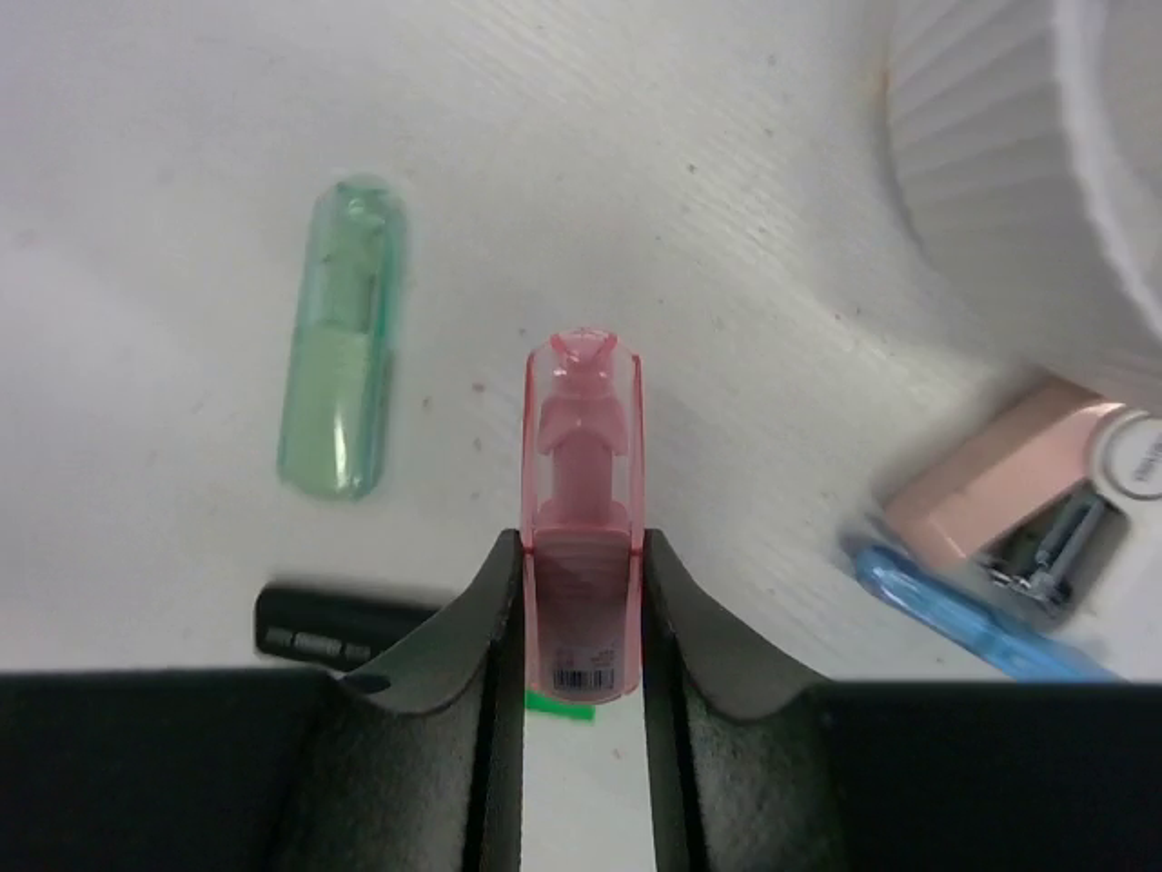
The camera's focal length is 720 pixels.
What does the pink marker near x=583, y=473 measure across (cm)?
2.3 cm.
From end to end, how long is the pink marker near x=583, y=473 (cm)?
7.4 cm.
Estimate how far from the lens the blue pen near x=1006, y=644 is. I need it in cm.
18.3 cm.
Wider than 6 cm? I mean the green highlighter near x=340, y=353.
Nope.
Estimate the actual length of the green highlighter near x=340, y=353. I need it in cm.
8.6 cm.
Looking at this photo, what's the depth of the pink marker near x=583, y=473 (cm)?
13.1 cm.
